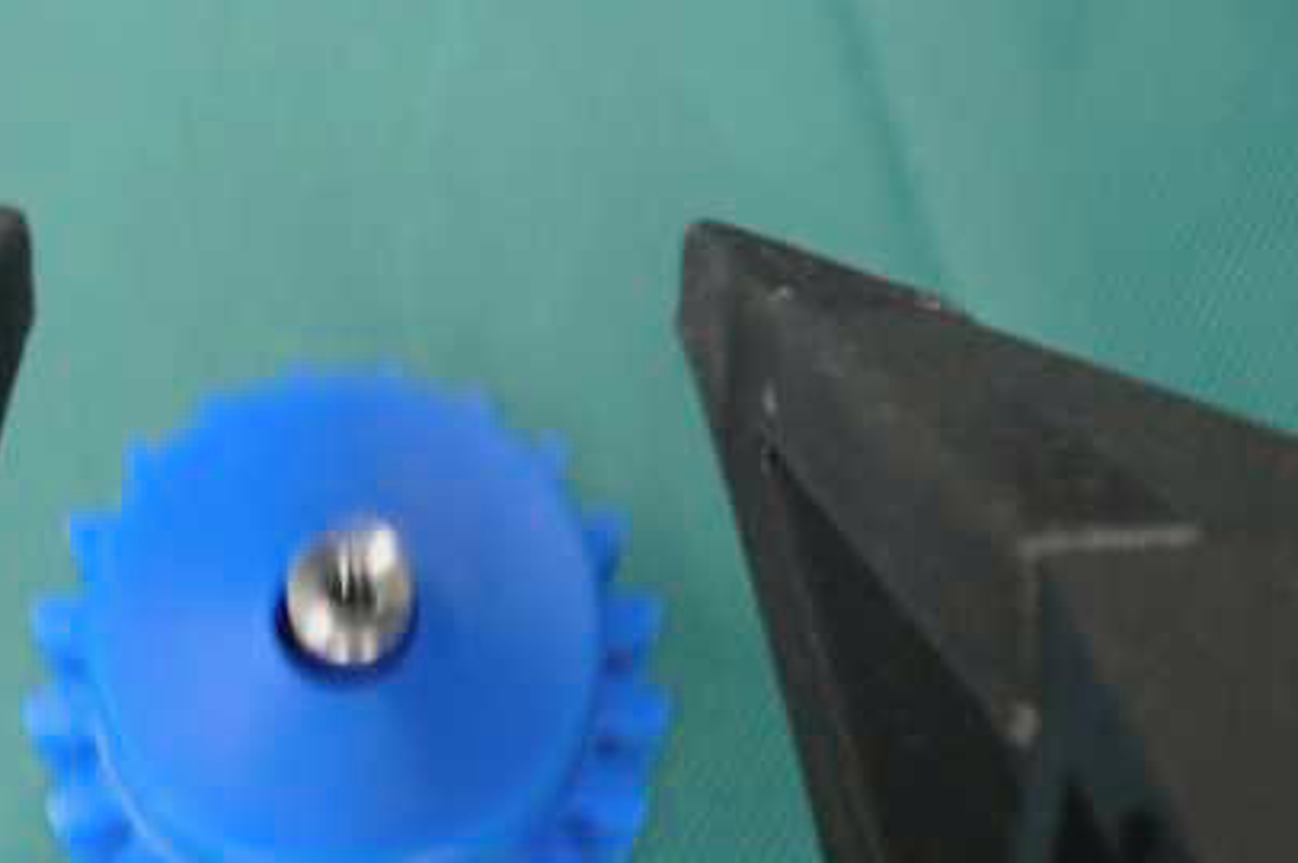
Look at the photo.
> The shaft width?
12mm
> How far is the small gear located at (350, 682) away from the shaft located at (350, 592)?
8mm
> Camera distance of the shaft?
194mm
